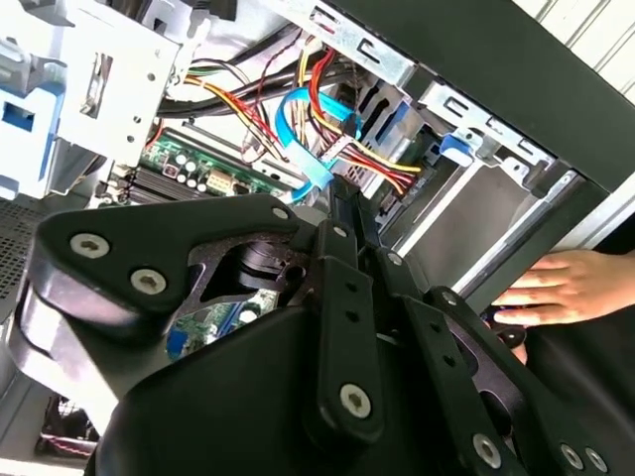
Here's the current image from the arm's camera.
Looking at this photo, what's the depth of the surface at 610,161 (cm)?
19.3 cm
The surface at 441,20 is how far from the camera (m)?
0.149 m
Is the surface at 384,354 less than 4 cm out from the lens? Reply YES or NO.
NO
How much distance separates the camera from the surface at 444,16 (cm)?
14.8 cm
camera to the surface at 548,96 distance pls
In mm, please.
171 mm
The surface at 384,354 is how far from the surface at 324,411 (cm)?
3.2 cm
